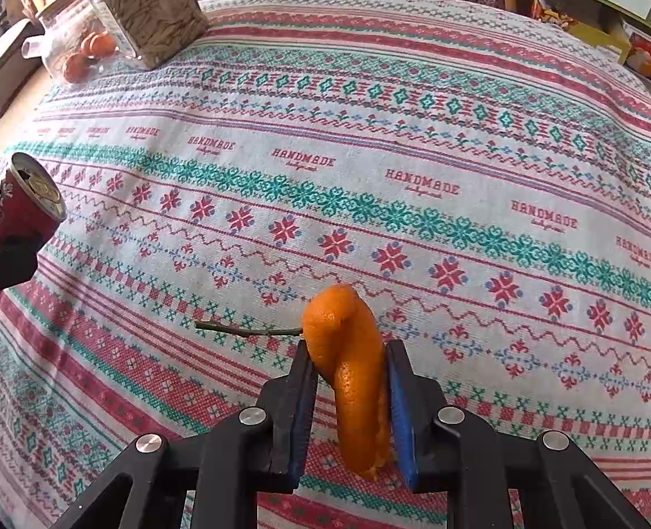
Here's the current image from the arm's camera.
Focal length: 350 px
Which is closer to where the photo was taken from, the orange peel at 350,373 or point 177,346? Looks like the orange peel at 350,373.
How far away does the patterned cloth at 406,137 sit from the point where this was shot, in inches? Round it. I'd say 7 in.
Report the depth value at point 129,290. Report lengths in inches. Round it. Approximately 7 in.
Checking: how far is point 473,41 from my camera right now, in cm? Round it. Maybe 22 cm.
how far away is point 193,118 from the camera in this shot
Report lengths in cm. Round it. Looks like 23 cm.
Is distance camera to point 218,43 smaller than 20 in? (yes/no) yes
